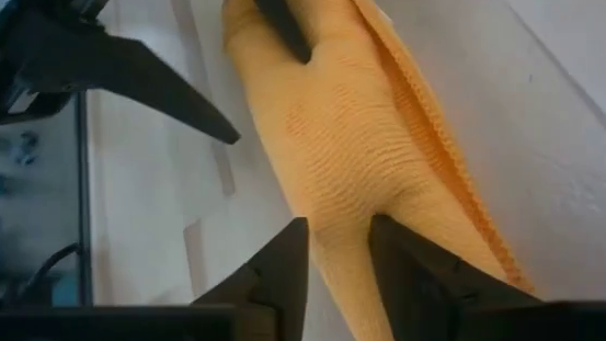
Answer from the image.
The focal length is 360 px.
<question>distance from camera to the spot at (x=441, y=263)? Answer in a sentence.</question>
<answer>The spot at (x=441, y=263) lies at roughly 7.2 centimetres from the camera.</answer>
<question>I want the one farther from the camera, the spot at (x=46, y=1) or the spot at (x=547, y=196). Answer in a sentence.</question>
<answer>Of the spot at (x=46, y=1) and the spot at (x=547, y=196), the one sitting further away is the spot at (x=46, y=1).</answer>
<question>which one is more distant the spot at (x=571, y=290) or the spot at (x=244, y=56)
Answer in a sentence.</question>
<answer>Between the spot at (x=571, y=290) and the spot at (x=244, y=56), the greater distance from the camera belongs to the spot at (x=244, y=56).</answer>
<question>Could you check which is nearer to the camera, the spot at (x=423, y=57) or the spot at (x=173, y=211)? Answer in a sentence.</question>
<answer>Out of the spot at (x=423, y=57) and the spot at (x=173, y=211), closest to the camera is the spot at (x=423, y=57).</answer>
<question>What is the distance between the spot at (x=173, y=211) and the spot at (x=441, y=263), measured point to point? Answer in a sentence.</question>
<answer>Between the spot at (x=173, y=211) and the spot at (x=441, y=263), the distance is 13.8 centimetres.</answer>
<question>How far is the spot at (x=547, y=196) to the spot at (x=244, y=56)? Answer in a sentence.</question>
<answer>The distance separating the spot at (x=547, y=196) and the spot at (x=244, y=56) is roughly 11.7 centimetres.</answer>
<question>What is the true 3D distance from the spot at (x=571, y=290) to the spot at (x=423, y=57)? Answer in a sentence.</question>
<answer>The direct distance between the spot at (x=571, y=290) and the spot at (x=423, y=57) works out to 7.8 centimetres.</answer>
